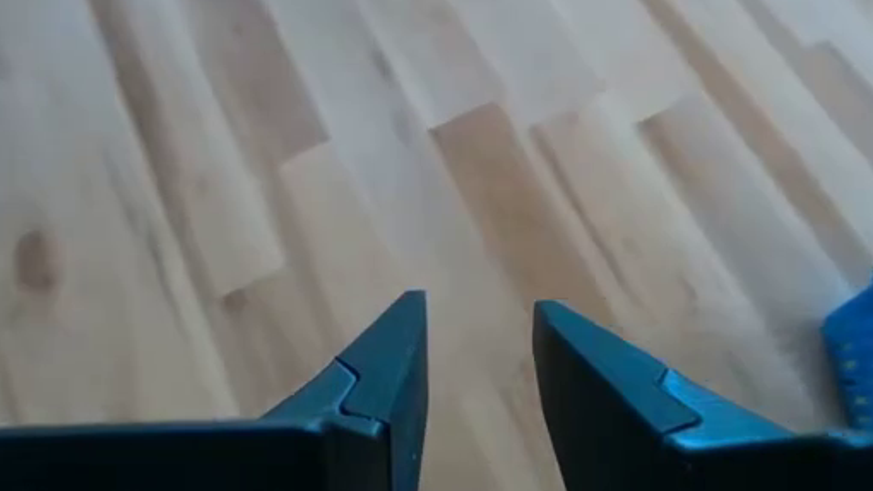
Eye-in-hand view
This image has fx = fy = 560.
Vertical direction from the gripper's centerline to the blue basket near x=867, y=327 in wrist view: Down.
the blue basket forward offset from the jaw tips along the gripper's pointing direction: 3.3 inches.
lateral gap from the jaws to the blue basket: Right by 5.9 inches.
